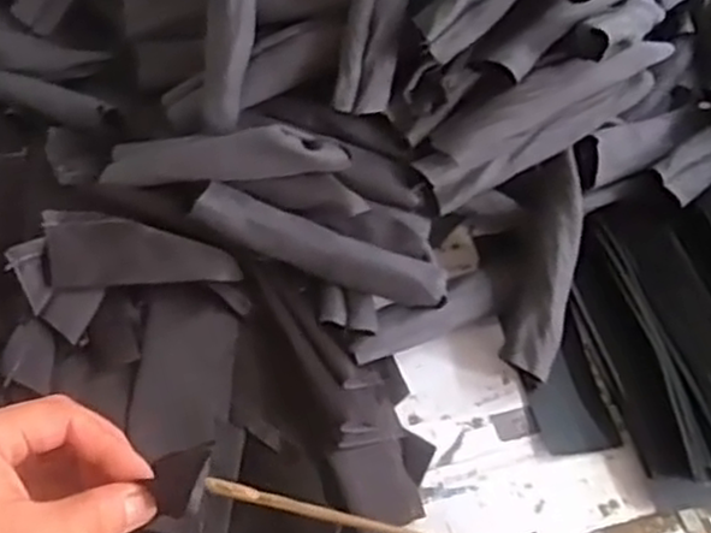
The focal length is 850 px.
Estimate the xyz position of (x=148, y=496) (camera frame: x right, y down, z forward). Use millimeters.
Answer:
(-87, 96, 350)

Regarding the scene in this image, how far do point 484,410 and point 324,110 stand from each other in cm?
20.6

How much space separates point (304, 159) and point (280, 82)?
6.2cm

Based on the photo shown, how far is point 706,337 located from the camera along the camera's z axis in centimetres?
53.3

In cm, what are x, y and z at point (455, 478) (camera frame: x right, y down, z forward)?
(5.4, 12.0, 50.7)

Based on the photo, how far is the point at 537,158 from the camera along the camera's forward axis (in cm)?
53.9

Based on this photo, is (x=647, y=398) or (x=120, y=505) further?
(x=647, y=398)

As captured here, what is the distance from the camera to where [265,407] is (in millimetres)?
474

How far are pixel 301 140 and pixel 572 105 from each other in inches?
6.39

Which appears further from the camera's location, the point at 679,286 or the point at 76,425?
the point at 679,286

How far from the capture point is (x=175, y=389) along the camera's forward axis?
0.467m

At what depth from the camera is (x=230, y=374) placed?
1.575ft

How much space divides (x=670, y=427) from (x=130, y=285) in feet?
1.025

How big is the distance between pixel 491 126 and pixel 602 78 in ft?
0.233

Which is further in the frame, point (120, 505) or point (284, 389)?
point (284, 389)

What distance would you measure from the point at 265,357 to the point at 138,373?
73 millimetres

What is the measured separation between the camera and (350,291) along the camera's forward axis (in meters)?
0.510

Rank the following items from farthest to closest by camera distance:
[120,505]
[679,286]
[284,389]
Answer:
[679,286]
[284,389]
[120,505]

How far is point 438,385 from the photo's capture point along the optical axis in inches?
21.11

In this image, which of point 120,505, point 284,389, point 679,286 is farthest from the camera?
point 679,286

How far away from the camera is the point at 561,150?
54.4 cm

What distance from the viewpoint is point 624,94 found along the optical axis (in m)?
0.542

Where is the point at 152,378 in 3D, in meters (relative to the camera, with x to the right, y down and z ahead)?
(-0.114, 0.063, 0.465)
